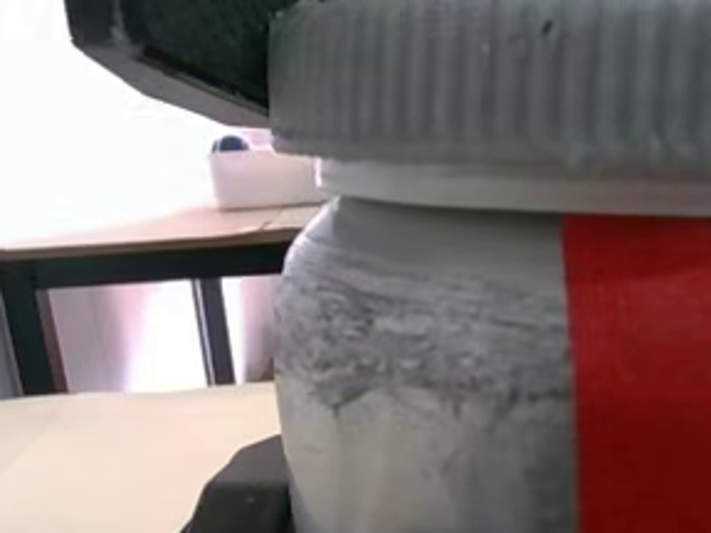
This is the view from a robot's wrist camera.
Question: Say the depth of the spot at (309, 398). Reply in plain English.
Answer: Maybe 6.5 centimeters.

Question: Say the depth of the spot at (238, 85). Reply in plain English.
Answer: Maybe 7.0 centimeters.

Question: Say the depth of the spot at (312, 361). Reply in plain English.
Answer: Maybe 6.4 centimeters.

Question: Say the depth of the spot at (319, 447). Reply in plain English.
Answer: Maybe 6.5 centimeters.

